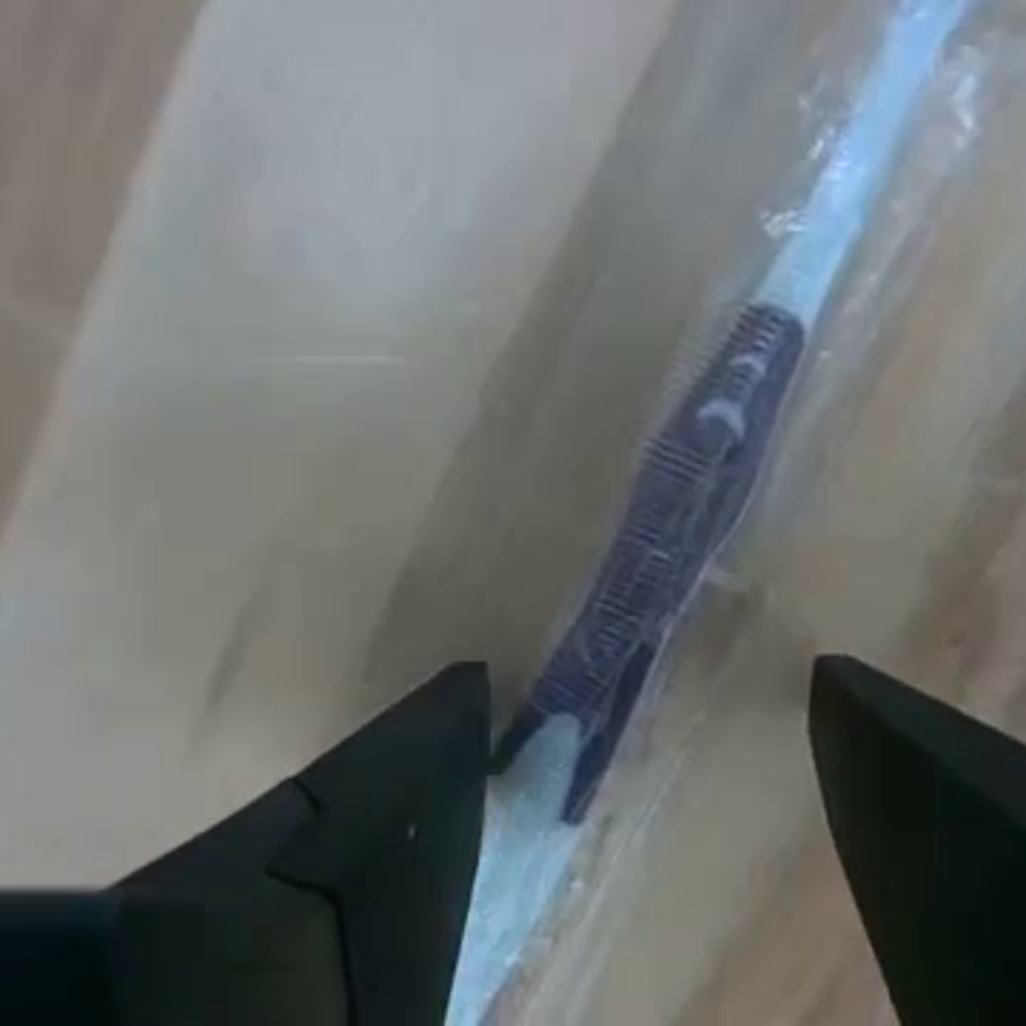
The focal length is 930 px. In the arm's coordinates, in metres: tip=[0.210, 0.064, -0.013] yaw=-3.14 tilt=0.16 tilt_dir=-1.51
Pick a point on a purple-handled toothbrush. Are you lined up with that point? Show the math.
Purple-handled toothbrush: at (671, 542)
Where the gripper would land: (659, 672)
Offset right in the picture ≈ 0.001 m
Offset up in the picture ≈ 0.016 m
Picture right, in the arm's axes = (cos(yaw), sin(yaw)) = (cos(-3.14), sin(-3.14)) = (-1.000, -0.002)
Picture up, in the arm's axes = (-sin(yaw), cos(yaw)) = (0.002, -1.000)
Move = offset right × picture right + offset up × picture up = 0.001 × (-1.000, -0.002) + 0.016 × (0.002, -1.000) = (-0.001, -0.016) m
New position = tip + move = (0.210, 0.064) + (-0.001, -0.016) = (0.209, 0.048) m
Length of the move = √((-0.001)² + (-0.016)²) = 0.016 m
Lined up (within 0.02 m)? 0.016 < 0.02, so yes
